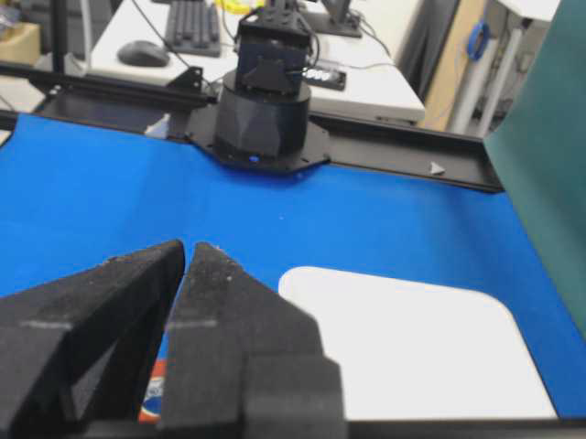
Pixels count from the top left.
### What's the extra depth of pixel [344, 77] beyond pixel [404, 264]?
21 in.

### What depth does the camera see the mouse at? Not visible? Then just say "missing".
42 in.

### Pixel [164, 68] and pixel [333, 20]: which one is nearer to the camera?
Pixel [164, 68].

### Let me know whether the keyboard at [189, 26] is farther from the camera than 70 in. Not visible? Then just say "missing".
No.

